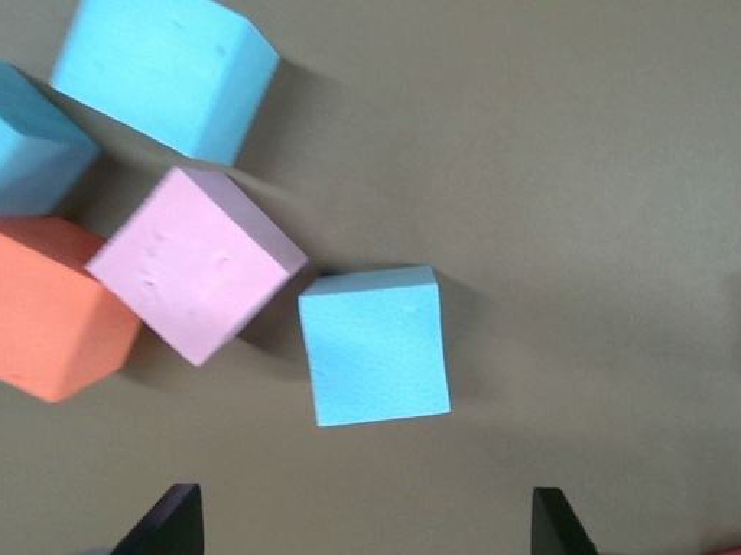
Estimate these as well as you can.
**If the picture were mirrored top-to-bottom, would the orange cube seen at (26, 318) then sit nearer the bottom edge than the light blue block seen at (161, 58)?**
No.

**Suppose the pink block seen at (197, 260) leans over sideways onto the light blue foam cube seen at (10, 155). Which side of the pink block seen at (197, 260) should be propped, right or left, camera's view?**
Left.

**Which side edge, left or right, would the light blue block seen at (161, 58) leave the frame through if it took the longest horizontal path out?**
Right.

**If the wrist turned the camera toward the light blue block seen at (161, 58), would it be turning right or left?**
Left.

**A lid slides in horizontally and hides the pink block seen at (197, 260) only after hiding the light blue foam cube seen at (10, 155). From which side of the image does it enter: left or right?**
Left.

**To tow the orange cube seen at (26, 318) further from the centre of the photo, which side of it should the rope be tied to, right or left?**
Left.

